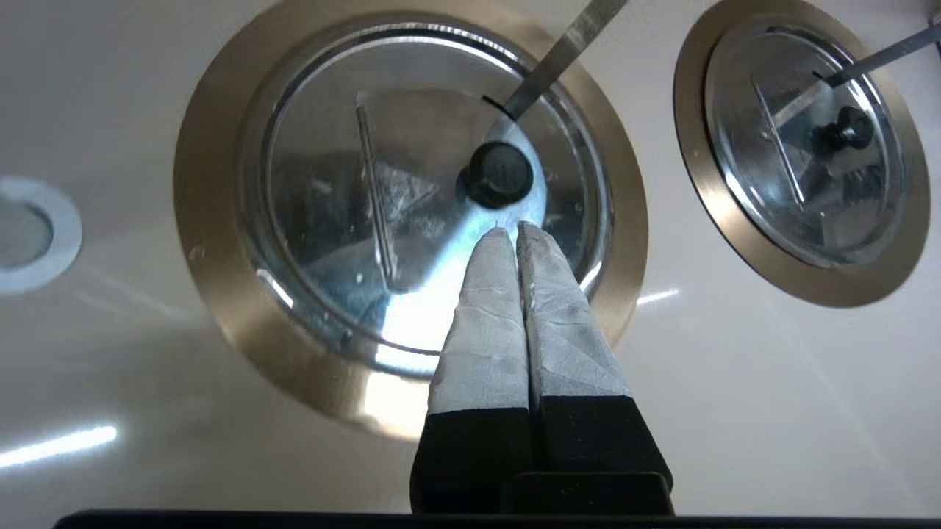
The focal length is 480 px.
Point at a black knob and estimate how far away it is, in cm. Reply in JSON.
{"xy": [498, 173], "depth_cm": 32.1}
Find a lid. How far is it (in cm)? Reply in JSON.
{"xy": [811, 171], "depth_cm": 45.7}
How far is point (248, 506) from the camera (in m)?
0.246
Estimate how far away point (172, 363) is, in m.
0.256
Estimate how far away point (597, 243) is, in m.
0.360
